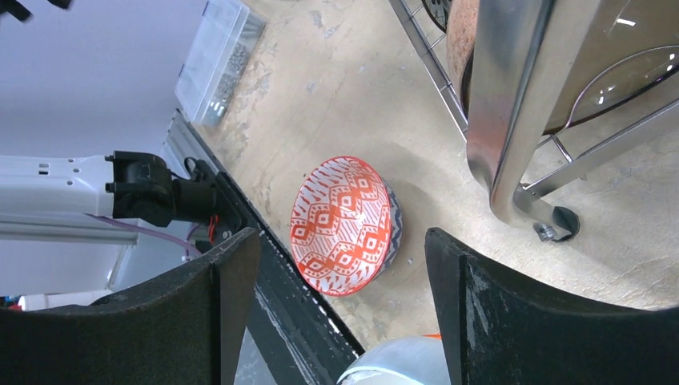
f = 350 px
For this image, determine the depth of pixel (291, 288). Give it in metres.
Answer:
It's 0.405 meters away.
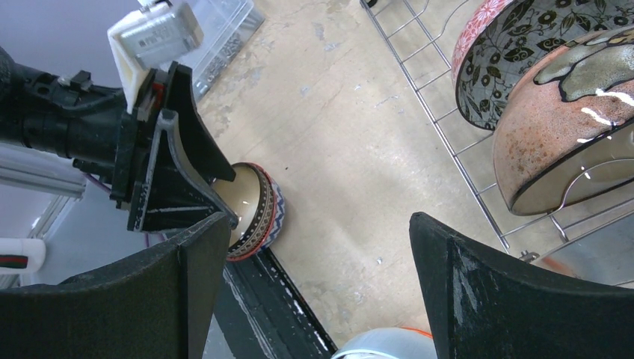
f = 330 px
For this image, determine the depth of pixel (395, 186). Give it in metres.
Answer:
It's 0.347 meters away.
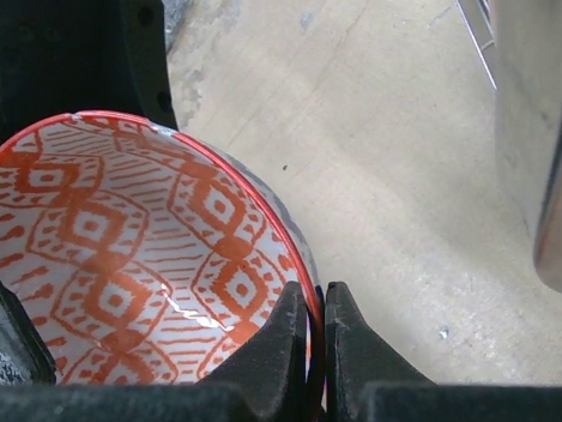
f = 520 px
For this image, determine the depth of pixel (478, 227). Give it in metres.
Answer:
It's 0.259 meters away.
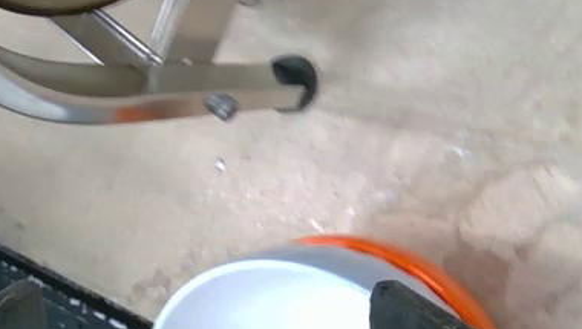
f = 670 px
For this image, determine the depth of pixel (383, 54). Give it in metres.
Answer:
It's 0.263 meters away.
